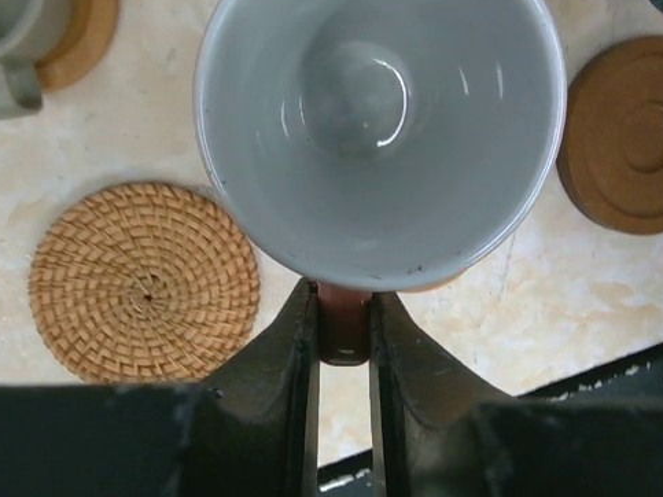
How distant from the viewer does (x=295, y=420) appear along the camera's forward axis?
71mm

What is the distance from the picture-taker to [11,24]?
0.728 feet

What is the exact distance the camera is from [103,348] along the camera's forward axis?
26.5 cm

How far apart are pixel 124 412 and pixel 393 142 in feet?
0.34

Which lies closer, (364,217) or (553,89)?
(553,89)

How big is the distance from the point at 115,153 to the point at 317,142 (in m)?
0.16

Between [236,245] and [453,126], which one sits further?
[236,245]

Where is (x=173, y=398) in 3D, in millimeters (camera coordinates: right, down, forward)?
(-10, 10, 36)

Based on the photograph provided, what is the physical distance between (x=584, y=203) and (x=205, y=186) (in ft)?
0.66

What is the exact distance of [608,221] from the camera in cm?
29.2

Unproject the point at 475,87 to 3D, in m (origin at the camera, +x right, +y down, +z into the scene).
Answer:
(0.031, -0.034, 0.111)

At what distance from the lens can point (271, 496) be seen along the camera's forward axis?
0.197ft

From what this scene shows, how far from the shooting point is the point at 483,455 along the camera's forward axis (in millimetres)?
35

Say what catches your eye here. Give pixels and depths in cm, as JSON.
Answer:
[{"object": "dark brown coaster", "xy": [647, 135], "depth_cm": 29.0}, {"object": "pale-lined cup", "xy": [379, 87], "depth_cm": 12.6}, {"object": "woven coaster", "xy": [146, 282], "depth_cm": 26.2}]

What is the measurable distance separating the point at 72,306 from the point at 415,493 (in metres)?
0.24

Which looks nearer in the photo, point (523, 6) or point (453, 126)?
point (523, 6)

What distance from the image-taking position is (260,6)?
0.309 feet

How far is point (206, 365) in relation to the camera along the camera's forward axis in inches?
10.84
